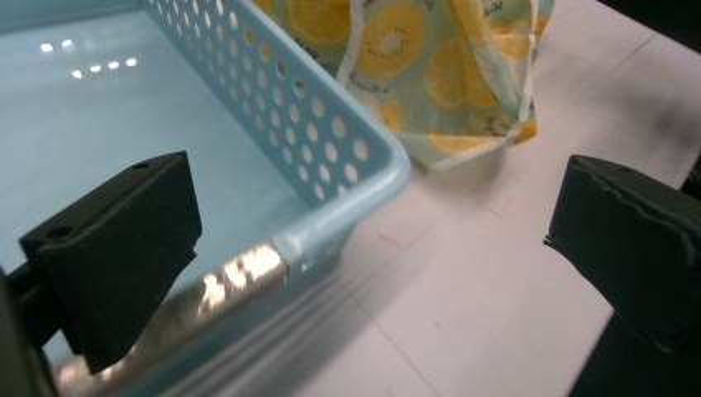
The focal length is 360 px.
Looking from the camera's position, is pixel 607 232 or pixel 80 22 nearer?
pixel 607 232

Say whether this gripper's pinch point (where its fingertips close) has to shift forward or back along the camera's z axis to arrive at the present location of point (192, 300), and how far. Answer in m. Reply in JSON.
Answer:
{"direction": "back", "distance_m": 0.022}

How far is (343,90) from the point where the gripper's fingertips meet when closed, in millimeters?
61

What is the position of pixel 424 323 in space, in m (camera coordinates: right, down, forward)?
(0.038, 0.065, 0.188)

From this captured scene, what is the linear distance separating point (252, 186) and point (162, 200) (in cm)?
13.6

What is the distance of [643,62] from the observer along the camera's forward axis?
0.41m

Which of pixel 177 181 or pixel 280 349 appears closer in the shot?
pixel 177 181

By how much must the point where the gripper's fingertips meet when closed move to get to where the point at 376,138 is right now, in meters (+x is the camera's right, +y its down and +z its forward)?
(0.005, -0.019, 0.034)

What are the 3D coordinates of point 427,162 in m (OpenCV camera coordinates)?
(0.049, -0.023, 0.230)

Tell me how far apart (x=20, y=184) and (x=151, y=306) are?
0.573 feet

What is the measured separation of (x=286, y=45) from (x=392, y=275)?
0.13 metres

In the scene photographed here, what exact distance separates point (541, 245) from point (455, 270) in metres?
0.07

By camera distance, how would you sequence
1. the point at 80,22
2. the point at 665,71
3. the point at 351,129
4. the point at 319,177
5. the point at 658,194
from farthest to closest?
the point at 665,71 > the point at 80,22 > the point at 319,177 > the point at 351,129 > the point at 658,194

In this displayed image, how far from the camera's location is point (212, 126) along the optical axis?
230 mm

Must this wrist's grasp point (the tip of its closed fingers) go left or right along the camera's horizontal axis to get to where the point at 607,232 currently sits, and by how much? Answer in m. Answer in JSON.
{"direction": "right", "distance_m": 0.047}

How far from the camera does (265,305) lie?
177 millimetres

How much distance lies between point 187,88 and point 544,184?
265 millimetres

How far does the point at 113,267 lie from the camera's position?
0.06 m

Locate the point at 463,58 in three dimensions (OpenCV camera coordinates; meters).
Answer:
(0.073, -0.090, 0.231)

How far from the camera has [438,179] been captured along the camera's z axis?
0.25 metres

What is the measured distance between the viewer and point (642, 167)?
0.30m

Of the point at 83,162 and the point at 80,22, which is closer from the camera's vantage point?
the point at 83,162

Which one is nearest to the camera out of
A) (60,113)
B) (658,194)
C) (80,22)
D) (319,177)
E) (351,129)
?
(658,194)

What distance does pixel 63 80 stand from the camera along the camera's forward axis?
22.7cm

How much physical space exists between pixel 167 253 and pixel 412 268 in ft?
0.50

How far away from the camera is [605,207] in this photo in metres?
0.07

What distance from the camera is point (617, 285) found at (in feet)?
0.23
